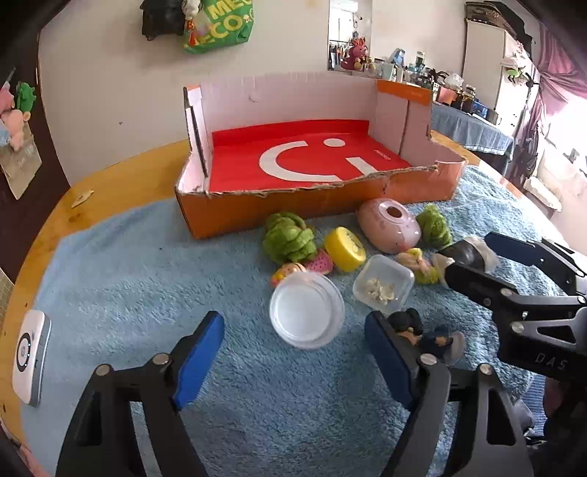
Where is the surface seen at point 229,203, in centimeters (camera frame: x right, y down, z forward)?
(-4.3, -3.4, 14.1)

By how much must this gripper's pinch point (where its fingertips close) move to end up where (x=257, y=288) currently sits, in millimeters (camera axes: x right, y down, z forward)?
(-23, -13, 8)

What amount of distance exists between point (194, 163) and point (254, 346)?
175mm

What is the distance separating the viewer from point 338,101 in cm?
28.1

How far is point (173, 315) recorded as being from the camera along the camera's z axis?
12.4 cm

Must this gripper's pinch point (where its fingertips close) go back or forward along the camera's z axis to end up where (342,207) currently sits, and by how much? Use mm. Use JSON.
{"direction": "forward", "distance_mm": 44}

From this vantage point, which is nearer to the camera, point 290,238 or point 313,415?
point 313,415

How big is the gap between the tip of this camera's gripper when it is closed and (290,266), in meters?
0.028

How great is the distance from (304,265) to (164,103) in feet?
4.228

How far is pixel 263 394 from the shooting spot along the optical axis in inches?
3.80

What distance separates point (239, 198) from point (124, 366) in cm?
13.3

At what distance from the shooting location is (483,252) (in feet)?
0.389

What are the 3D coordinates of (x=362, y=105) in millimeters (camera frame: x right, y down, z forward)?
(107, -235, 288)

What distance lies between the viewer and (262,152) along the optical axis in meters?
0.272

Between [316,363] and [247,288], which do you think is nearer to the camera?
[316,363]

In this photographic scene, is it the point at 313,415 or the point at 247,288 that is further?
the point at 247,288

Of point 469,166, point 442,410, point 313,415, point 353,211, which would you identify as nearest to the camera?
point 442,410

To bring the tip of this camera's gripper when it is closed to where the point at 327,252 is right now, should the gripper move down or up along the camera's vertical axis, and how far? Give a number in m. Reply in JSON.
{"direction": "up", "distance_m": 0.036}

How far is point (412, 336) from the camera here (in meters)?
0.099

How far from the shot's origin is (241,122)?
274 mm

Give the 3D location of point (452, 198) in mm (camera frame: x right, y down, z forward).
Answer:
(182, -65, 207)

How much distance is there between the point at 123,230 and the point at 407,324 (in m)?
0.250

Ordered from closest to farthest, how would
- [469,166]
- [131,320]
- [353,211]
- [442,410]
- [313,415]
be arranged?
1. [442,410]
2. [313,415]
3. [131,320]
4. [353,211]
5. [469,166]

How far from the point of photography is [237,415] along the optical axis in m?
0.088

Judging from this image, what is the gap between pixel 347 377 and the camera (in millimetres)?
102

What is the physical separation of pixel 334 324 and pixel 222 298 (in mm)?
70

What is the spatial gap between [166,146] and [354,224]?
40.3 cm
